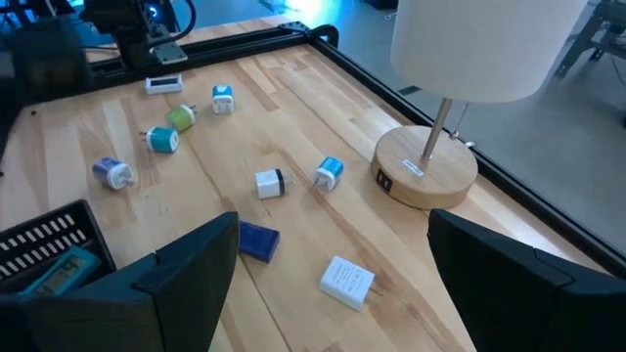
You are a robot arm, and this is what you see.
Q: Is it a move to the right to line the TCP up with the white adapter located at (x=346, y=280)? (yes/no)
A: yes
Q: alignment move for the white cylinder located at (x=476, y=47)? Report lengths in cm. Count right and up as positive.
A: [+12.6, +6.2]
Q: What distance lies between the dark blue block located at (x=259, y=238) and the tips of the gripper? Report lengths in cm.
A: 26.2
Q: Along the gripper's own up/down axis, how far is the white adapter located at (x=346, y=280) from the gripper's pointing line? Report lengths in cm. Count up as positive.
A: -15.7
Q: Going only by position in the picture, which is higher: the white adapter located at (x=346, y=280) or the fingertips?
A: the fingertips
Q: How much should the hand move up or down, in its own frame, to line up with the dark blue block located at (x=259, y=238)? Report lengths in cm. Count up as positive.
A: -13.7
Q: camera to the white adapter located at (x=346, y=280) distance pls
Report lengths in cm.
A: 32.1
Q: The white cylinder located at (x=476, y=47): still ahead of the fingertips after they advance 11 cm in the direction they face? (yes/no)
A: yes
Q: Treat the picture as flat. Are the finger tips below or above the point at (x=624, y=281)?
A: above
